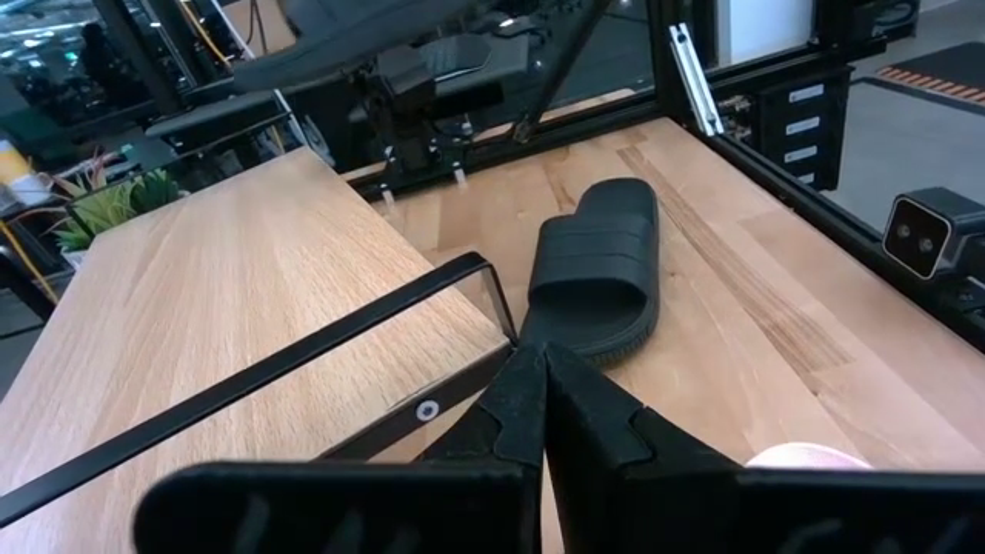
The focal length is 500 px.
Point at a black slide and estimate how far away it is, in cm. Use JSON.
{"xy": [593, 297], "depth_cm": 37.5}
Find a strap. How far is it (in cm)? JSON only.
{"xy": [593, 246], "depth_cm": 38.4}
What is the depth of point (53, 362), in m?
0.252
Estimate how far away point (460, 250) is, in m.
0.570
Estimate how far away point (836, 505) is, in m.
0.034
